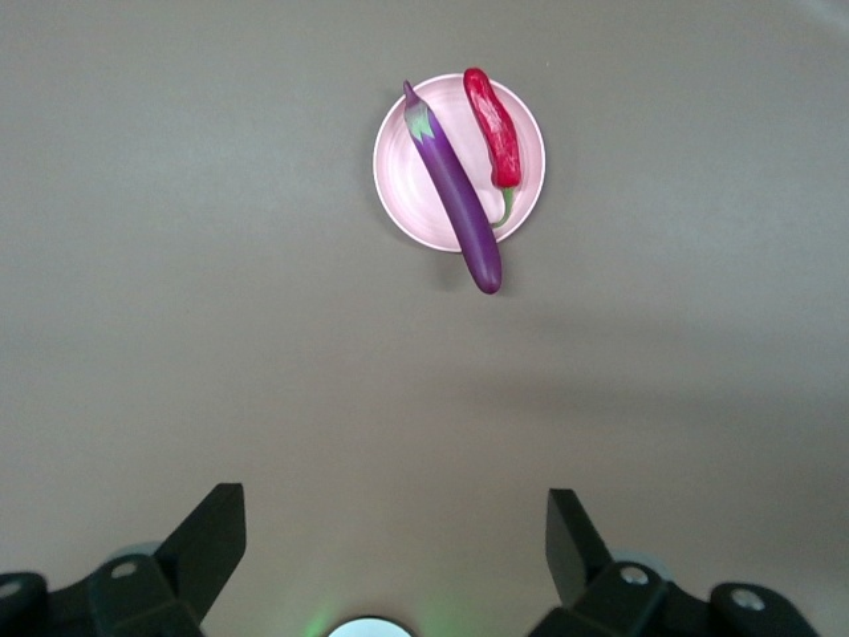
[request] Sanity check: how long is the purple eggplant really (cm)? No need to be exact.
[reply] about 25 centimeters
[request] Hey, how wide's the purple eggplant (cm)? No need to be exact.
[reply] about 4 centimeters
